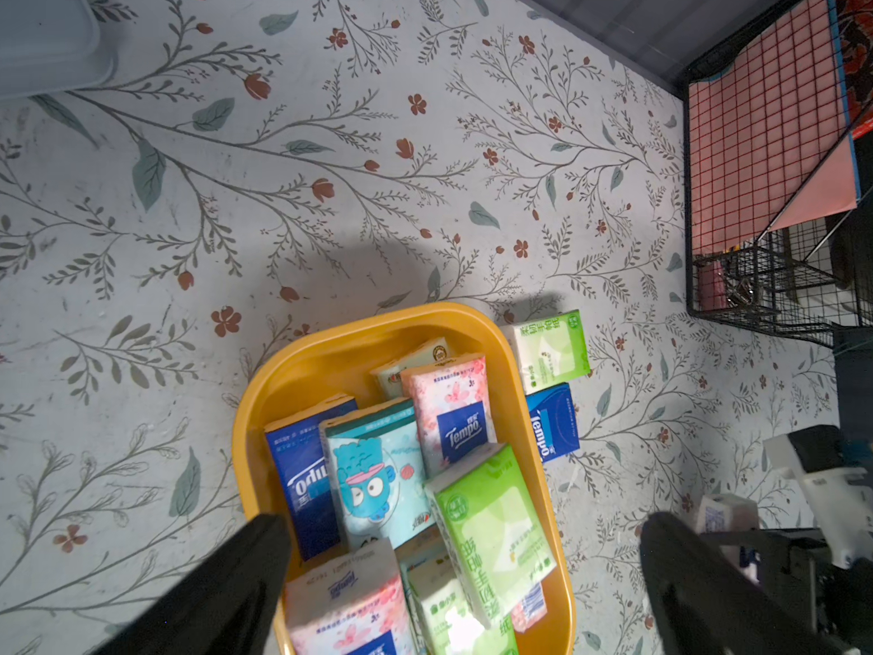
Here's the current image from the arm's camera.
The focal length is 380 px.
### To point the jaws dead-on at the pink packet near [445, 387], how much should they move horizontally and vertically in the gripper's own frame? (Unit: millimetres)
In the end effector's frame, pointing the fingers straight at the pink packet near [445, 387] calls for a shift of 7 mm left and 46 mm down.

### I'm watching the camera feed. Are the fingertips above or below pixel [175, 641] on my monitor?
The fingertips appear above pixel [175, 641] in the photo.

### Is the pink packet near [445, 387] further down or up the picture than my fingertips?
In the picture, the pink packet near [445, 387] appears further up.

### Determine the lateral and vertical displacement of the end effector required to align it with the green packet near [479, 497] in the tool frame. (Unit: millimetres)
The in-plane displacement from the gripper axis to the green packet near [479, 497] amounts to 11 mm right and 80 mm down.

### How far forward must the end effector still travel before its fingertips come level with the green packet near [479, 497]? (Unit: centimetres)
The approach depth from the fingertips to the green packet near [479, 497] is about 8 cm.

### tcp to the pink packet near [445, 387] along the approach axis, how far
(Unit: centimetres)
In the pointing direction, the distance still to close between the jaws and the pink packet near [445, 387] is 12 cm.

